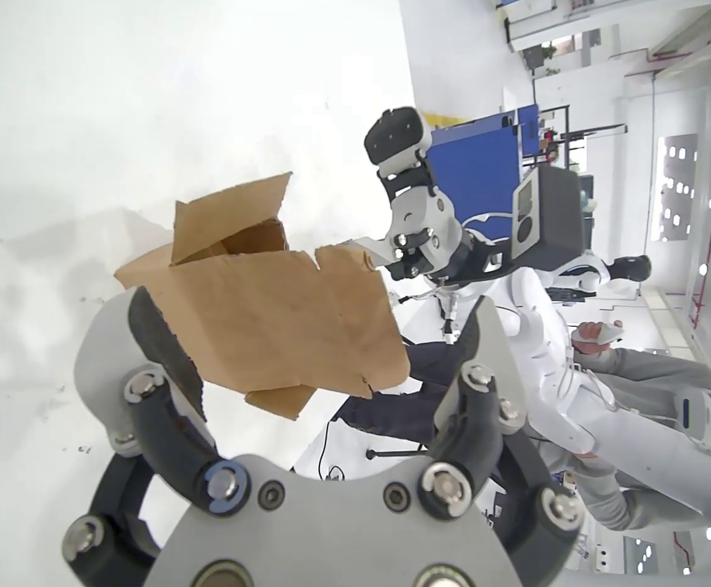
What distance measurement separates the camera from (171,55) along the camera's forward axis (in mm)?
194

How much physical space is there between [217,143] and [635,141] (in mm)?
7783

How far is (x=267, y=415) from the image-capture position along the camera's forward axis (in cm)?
28.5

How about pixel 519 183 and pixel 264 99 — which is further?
pixel 519 183

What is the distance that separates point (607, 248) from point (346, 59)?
7.71 metres

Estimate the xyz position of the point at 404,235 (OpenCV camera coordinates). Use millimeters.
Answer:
(39, -45, 236)

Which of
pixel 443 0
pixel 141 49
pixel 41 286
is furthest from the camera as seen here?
pixel 443 0

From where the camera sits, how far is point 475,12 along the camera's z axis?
3736 mm

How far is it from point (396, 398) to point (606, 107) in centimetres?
735.0

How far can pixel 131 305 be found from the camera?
0.255 feet

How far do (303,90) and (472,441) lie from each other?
1.190 ft

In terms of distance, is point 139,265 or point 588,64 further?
point 588,64

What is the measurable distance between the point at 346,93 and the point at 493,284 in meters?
0.30

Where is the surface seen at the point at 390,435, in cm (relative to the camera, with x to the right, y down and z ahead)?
(12.7, 51.2, 108.0)

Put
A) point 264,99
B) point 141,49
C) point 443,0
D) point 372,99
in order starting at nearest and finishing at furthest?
point 141,49 → point 264,99 → point 372,99 → point 443,0

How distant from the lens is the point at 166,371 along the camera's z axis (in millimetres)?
73

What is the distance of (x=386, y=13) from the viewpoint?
0.46 metres

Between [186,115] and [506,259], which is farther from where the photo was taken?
[506,259]

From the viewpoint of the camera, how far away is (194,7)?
204 mm

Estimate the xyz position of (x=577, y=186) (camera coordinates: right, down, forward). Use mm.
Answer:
(149, -72, 202)

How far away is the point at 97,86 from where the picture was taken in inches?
6.21

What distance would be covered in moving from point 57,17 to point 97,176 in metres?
0.09

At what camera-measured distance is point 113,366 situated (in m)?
0.07
